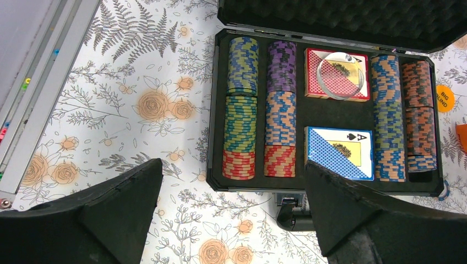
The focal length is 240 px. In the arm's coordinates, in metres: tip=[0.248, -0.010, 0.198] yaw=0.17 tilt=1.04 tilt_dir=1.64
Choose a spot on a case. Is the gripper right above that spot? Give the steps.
Case: at (399, 26)
Going straight down, the gripper lands at: (213, 168)
Gap right in the image ≈ 0.254 m
Gap up in the image ≈ 0.197 m
Image right, in the arm's axes = (cos(yaw), sin(yaw)) = (cos(0.17), sin(0.17)) = (0.986, 0.169)
Image up, in the arm's axes = (-sin(yaw), cos(yaw)) = (-0.169, 0.986)
Move = gap right × image right + gap up × image up = 0.254 × (0.986, 0.169) + 0.197 × (-0.169, 0.986) = (0.217, 0.237) m
New position = tip + move = (0.248, -0.010) + (0.217, 0.237) = (0.465, 0.227) m
Length of the move = √(0.217² + 0.237²) = 0.321 m
Lined up (within 0.02 m)? 0.321 ≥ 0.02, so no
